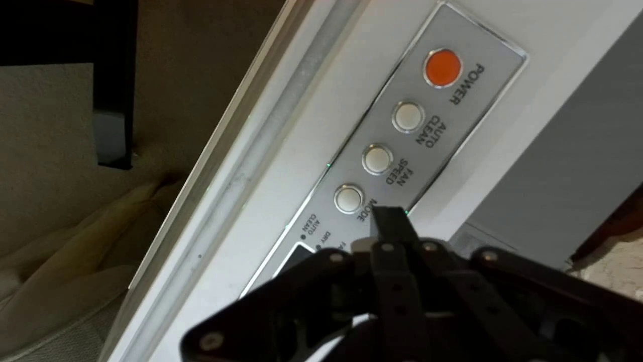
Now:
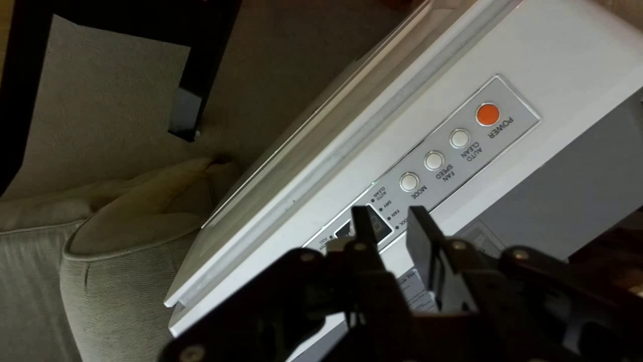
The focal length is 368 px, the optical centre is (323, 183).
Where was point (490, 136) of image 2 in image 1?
[454, 101]
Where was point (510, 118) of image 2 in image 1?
[479, 66]
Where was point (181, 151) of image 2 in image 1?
[123, 181]
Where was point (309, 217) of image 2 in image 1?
[220, 280]
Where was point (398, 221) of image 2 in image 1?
hidden
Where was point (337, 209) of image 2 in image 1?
[256, 260]
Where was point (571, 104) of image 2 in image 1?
[572, 20]
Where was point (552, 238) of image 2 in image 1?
[568, 215]
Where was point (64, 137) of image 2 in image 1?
out of view
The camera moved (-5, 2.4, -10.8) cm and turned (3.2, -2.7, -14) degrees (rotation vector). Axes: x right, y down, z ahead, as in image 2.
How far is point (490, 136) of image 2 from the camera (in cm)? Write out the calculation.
Same point in image 1: (454, 101)
Lens distortion: small
With the camera's turn undone = (454, 101) rotated by (-3.2, 2.7, 14) degrees = (486, 157)
Disparity in y = 157 - 136 = 21 px
Pixels from centre = 157 - 183 = -26 px
Depth = (focal length * move down - pixels from centre * move ahead) / disparity = (368 * 2.4 - (-26) * (-10.8)) / 21 = (883.2 - 280.8) / 21 = 602.4 / 21 = 28.7 cm
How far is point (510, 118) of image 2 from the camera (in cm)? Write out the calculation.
Same point in image 1: (479, 66)
Lens distortion: small
With the camera's turn undone = (479, 66) rotated by (-3.2, 2.7, 14) degrees = (519, 129)
Disparity in y = 129 - 118 = 11 px
Pixels from centre = 129 - 183 = -54 px
Depth = (focal length * move down - pixels from centre * move ahead) / disparity = (368 * 2.4 - (-54) * (-10.8)) / 11 = (883.2 - 583.2) / 11 = 300 / 11 = 27.3 cm
